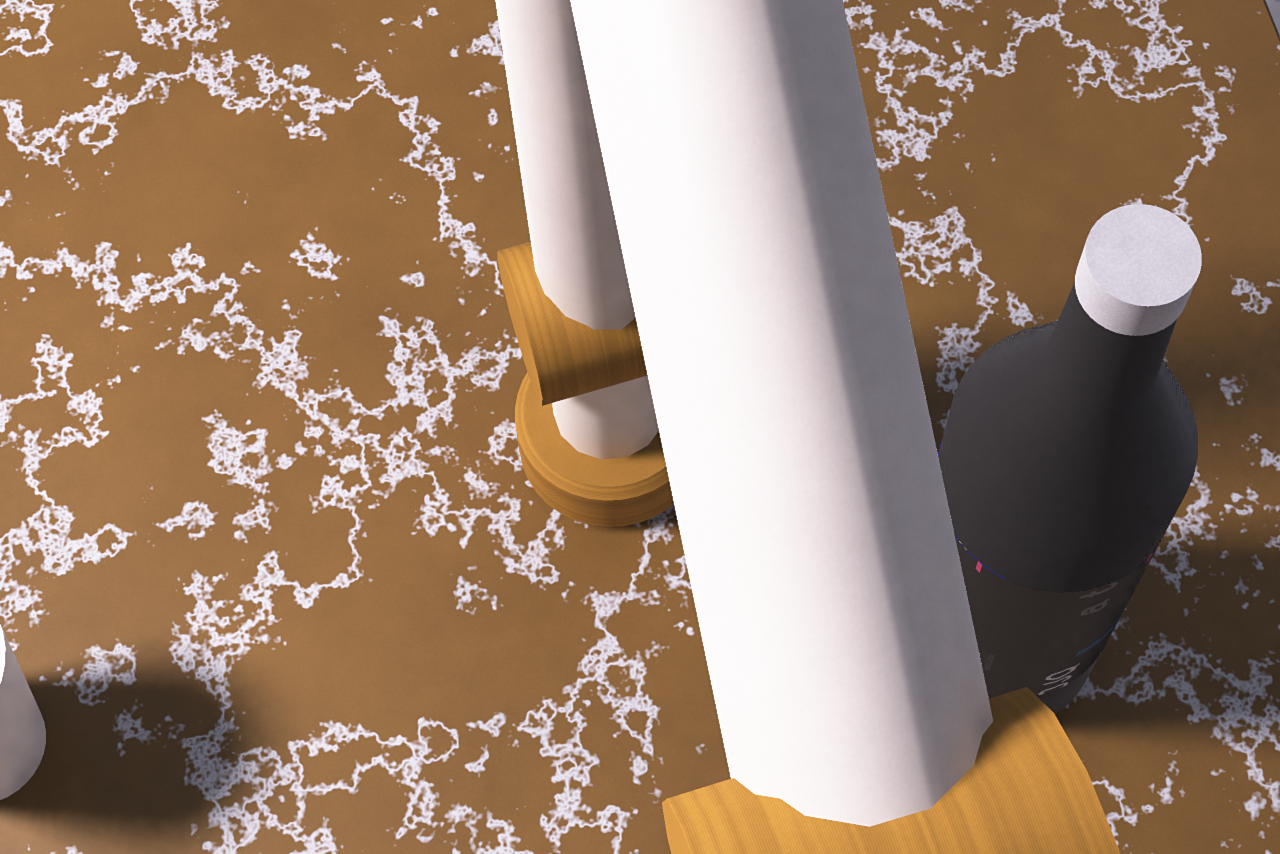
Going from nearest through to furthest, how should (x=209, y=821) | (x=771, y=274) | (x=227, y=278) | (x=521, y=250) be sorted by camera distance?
(x=771, y=274)
(x=521, y=250)
(x=209, y=821)
(x=227, y=278)

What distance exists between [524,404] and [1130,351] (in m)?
0.313

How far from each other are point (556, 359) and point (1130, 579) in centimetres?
20.1

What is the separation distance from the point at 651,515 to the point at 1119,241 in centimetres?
32.2

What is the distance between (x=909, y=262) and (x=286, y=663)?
0.976 feet

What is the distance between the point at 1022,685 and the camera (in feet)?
2.625

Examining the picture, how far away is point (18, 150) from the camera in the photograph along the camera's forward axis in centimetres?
95.9

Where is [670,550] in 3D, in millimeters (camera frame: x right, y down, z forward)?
(12, 48, 881)

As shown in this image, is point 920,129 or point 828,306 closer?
point 828,306

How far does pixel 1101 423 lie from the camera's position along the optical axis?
0.645 metres

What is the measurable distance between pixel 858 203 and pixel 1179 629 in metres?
0.558

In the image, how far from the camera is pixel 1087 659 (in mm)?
797

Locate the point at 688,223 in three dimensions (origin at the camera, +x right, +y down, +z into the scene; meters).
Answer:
(0.007, -0.031, 0.342)

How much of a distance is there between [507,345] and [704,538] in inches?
22.66

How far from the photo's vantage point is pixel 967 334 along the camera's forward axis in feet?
3.008

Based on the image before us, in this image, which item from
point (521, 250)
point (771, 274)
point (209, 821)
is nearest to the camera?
point (771, 274)

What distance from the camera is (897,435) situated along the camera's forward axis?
34.4 cm

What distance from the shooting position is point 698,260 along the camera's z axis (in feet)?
1.122

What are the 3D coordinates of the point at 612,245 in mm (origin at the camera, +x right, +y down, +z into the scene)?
(-9, -57, 719)

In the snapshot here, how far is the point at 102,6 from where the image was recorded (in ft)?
3.240

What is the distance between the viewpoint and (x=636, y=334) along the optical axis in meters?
0.766

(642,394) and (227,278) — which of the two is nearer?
(642,394)

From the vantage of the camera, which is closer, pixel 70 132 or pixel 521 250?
pixel 521 250
